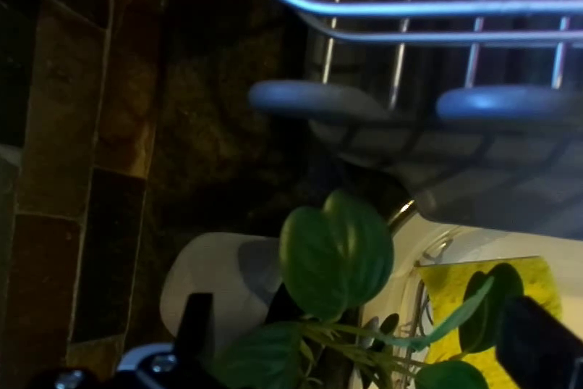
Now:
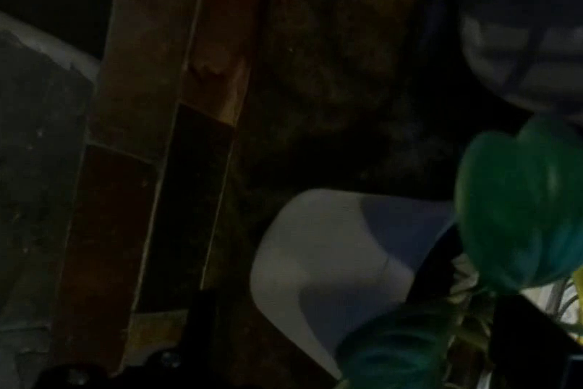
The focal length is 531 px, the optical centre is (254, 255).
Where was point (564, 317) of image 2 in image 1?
[425, 312]
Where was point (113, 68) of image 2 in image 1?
[34, 151]
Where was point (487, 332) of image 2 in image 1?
[332, 338]
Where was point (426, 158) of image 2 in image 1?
[296, 198]
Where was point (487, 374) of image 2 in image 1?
[356, 366]
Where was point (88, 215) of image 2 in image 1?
[23, 269]
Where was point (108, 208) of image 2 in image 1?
[40, 262]
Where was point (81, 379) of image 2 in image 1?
on the gripper
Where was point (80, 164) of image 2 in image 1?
[12, 230]
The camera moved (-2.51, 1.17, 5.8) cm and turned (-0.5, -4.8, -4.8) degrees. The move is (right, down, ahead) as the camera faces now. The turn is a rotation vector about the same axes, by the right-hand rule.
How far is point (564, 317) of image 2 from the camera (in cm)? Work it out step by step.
Same point in image 1: (425, 312)
Lens distortion: small
Corrected for the turn = (425, 312) rotated by (0.5, 4.8, 4.8) degrees = (470, 325)
Shift in x = 470 − 564 = -94 px
Pixels from centre = 470 − 254 = 216 px
Depth = (focal length × move right − pixels from centre × move ahead) ÷ shift = (531 × (-2.51) − 216 × 5.8) ÷ (-94) = (-1332.81 − 1252.8) ÷ (-94) = -2585.61 ÷ (-94) = 27.5 cm
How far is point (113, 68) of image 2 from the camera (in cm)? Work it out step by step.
Same point in image 1: (34, 151)
Lens distortion: small
Corrected for the turn = (34, 151) rotated by (0.5, 4.8, 4.8) degrees = (93, 134)
Shift in y = 134 − 68 = 66 px
Pixels from centre = 134 − 255 = -121 px
Depth = (focal length × move down − pixels from centre × move ahead) ÷ shift = (531 × 1.17 − (-121) × 5.8) ÷ 66 = (621.27 − (-701.8)) ÷ 66 = 1323.07 ÷ 66 = 20.0 cm
